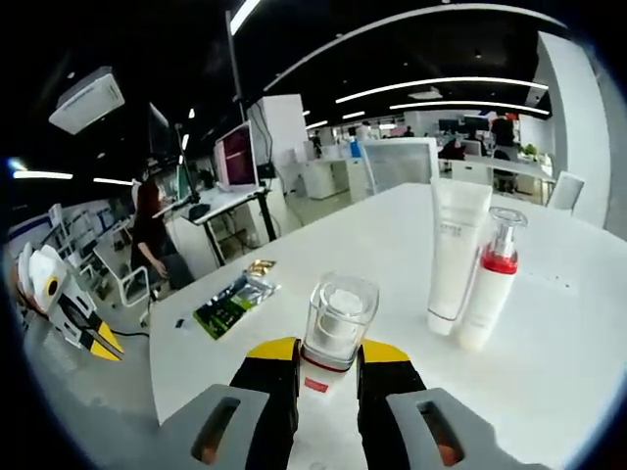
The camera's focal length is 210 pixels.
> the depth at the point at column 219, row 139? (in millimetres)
Around 721 mm.
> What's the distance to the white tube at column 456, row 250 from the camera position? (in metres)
Around 0.166 m.
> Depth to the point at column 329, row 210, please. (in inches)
Around 122.3 in.
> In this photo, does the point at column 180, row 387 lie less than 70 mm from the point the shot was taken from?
No.
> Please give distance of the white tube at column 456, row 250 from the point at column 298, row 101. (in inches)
Around 198.0 in.
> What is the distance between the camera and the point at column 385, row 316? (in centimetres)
Around 26.9 cm.
